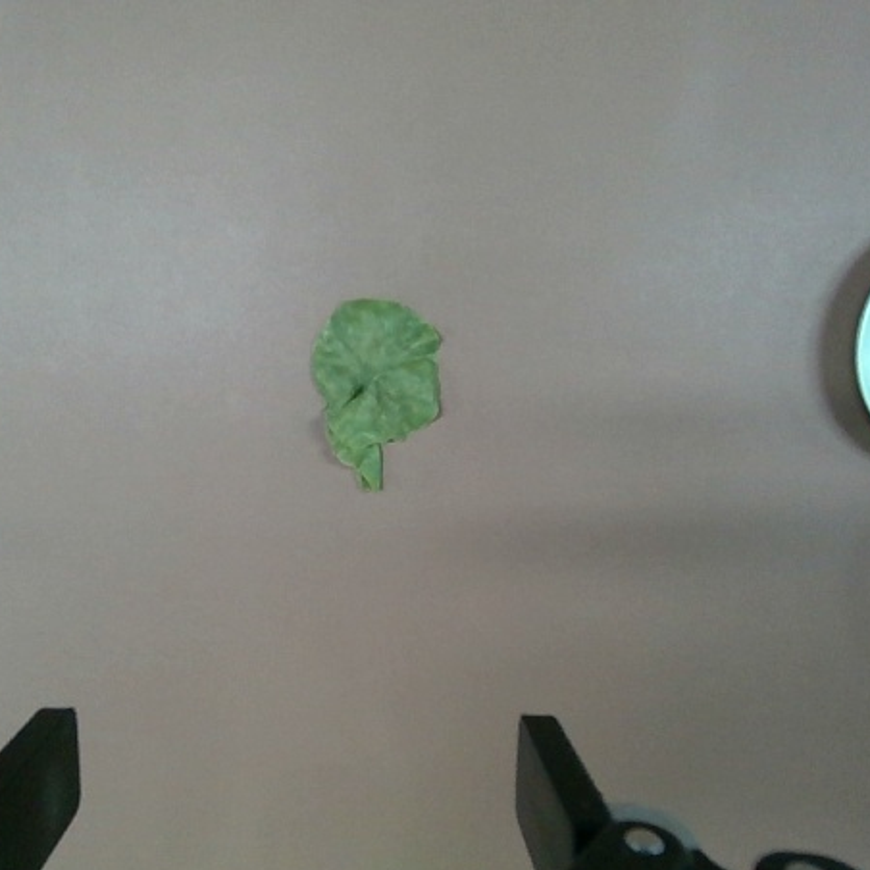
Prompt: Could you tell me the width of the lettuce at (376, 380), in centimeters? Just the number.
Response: 9.3

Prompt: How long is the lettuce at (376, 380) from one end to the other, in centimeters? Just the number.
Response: 14.9

